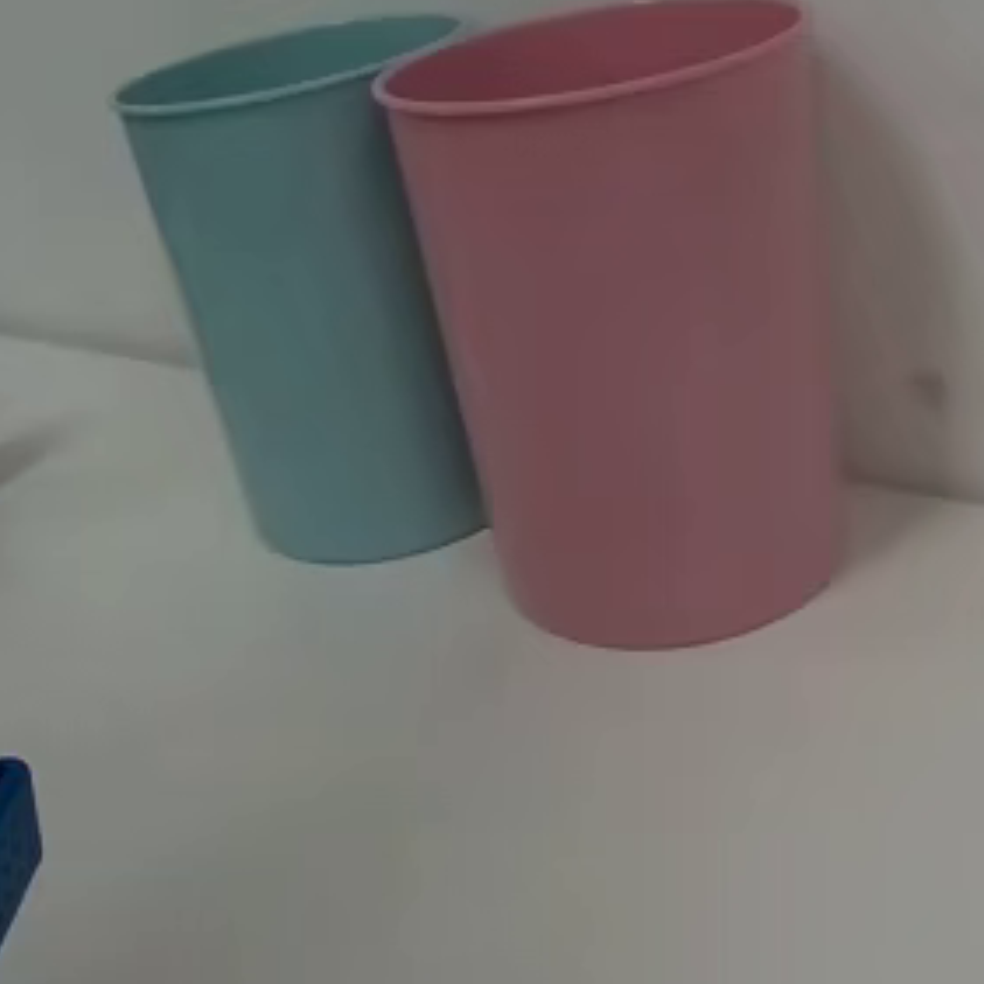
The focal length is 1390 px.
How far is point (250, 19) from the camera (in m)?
0.72
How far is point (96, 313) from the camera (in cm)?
95.3
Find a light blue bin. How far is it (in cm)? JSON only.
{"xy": [285, 218], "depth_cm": 56.0}
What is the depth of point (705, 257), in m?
0.47
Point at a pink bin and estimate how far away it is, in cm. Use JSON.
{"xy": [628, 271], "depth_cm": 46.5}
